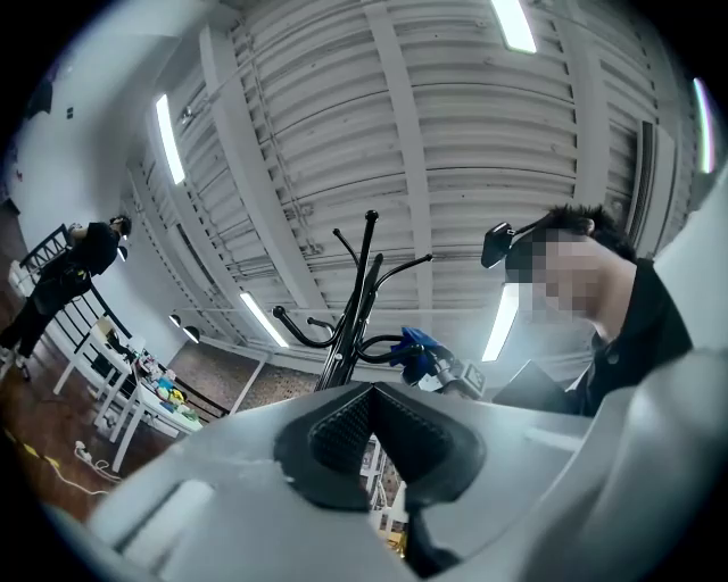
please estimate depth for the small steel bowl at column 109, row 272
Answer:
not visible
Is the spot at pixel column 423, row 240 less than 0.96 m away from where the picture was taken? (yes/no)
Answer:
no
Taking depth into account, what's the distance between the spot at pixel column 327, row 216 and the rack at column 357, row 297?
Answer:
1.80 m
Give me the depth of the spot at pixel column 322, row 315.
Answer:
2.65 m
